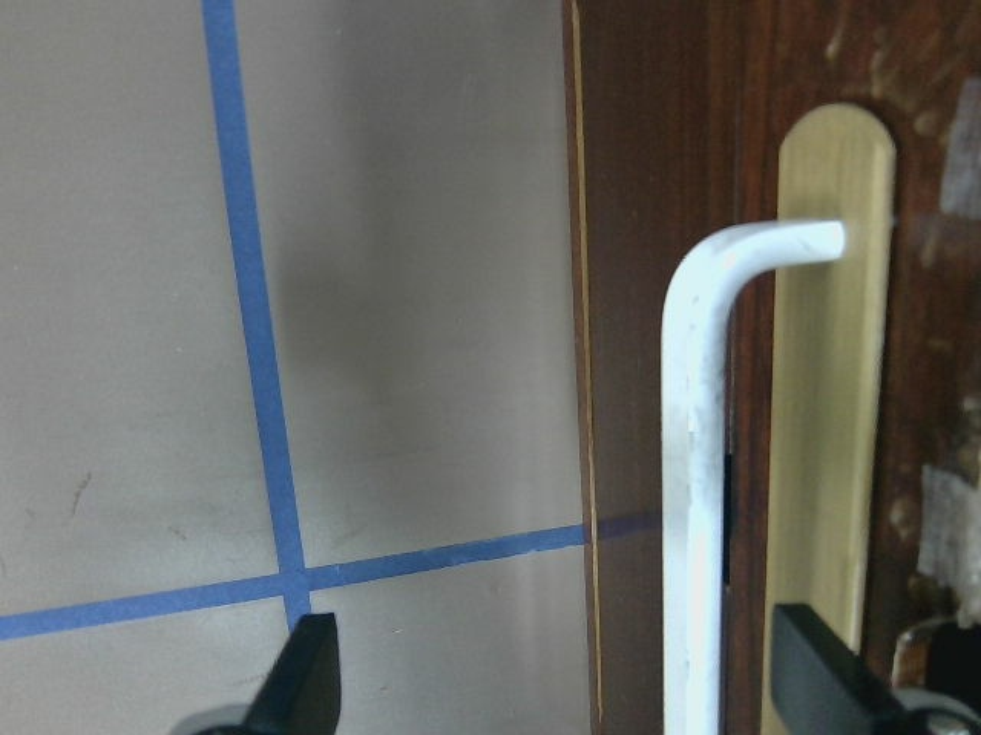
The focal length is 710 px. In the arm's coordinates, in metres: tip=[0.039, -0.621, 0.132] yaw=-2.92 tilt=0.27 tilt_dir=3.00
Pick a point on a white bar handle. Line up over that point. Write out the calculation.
White bar handle: pixel (692, 492)
Where the gripper would land: (442, 445)
Offset right in the picture ≈ 0.023 m
Offset up in the picture ≈ 0.037 m (measured parallel to the ground, though from here the point appears below the landing spot)
Picture right, in the arm's axes = (cos(yaw), sin(yaw)) = (cos(-2.92), sin(-2.92)) = (-0.976, -0.220)
Picture up, in the arm's axes = (-sin(yaw), cos(yaw)) = (0.220, -0.976)
Move = offset right × picture right + offset up × picture up = 0.023 × (-0.976, -0.220) + 0.037 × (0.220, -0.976) = (-0.014, -0.041) m
Goal = tip + move = (0.039, -0.621) + (-0.014, -0.041) = (0.025, -0.662) m
Length of the move = √((-0.014)² + (-0.041)²) = 0.043 m
Lined up to begin with (within 0.02 m)? 0.043 ≥ 0.02, so no
